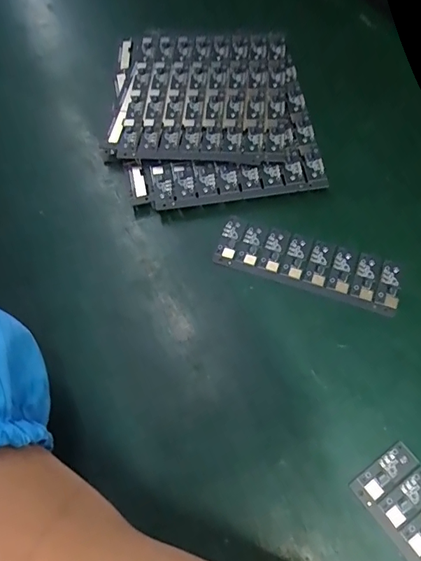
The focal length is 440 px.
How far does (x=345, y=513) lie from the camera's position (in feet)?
0.602

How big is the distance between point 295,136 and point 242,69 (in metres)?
0.061

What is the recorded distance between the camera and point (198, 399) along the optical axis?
0.206 metres

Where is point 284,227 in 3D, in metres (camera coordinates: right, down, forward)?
(0.040, -0.029, 0.239)

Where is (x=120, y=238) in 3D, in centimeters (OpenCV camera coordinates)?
(-5.1, -2.4, 24.9)

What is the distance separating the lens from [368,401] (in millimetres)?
201

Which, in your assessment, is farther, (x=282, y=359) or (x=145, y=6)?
(x=145, y=6)

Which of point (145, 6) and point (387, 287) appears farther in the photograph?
point (145, 6)

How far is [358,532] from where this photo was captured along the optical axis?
7.11 inches

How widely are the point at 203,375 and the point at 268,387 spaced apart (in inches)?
1.25

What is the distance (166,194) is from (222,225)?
0.037 m

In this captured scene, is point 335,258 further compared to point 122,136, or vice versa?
point 122,136

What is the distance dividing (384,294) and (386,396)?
0.051m

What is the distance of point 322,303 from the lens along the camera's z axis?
22.2cm

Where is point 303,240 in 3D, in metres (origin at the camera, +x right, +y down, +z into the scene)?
(0.050, -0.021, 0.236)

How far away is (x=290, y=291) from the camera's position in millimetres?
226

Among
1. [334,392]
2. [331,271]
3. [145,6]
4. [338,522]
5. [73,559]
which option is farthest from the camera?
[145,6]

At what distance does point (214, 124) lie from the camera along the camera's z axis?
0.860ft

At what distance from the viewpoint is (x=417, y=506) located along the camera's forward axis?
18.1cm

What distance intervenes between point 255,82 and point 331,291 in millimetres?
141

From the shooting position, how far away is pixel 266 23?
30.9 cm

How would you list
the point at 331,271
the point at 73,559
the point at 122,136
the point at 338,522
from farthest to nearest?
the point at 122,136, the point at 331,271, the point at 338,522, the point at 73,559

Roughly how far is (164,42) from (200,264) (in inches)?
6.55
